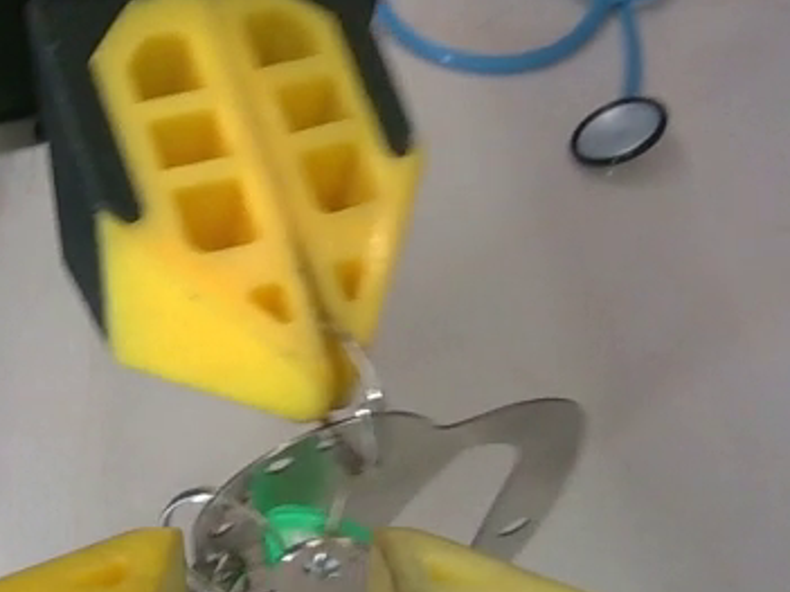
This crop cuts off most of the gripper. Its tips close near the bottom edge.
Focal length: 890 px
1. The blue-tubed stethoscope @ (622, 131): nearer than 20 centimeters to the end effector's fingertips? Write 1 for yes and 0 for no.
0
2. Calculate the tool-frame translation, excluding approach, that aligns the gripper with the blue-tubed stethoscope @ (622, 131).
right by 16.3 centimeters / down by 6.2 centimeters
